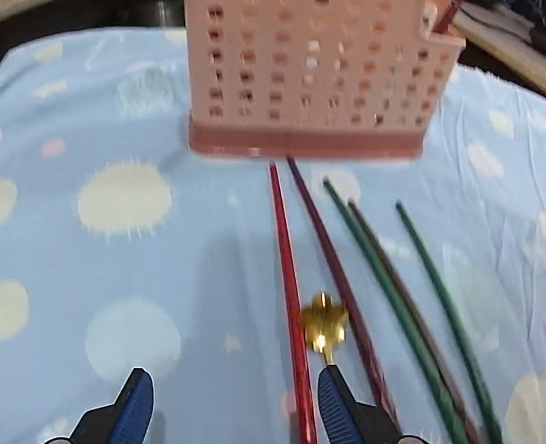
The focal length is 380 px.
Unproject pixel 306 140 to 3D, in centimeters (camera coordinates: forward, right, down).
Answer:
(26.4, 2.4, -5.8)

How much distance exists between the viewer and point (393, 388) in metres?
0.171

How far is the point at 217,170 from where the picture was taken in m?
0.254

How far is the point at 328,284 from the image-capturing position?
206 mm

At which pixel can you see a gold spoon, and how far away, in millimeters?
(326, 331), 182 millimeters

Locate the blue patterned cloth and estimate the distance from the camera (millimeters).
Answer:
(36, 275), 185 millimeters

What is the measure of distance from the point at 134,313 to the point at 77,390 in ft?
0.164

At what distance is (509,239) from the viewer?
9.69 inches

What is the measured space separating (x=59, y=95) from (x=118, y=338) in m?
0.243

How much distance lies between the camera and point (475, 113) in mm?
346

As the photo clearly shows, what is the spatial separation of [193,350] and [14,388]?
0.314ft

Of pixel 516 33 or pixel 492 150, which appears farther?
pixel 516 33

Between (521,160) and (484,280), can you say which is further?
(521,160)

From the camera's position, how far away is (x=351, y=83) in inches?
9.12

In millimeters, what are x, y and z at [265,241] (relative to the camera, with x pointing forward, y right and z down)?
(220, -4, 11)

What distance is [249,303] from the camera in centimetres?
19.3

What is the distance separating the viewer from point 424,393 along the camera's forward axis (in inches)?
6.71

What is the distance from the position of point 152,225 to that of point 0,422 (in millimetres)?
141

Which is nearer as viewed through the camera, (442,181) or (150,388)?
(150,388)

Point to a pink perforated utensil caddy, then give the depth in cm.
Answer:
(313, 59), 22.0 cm
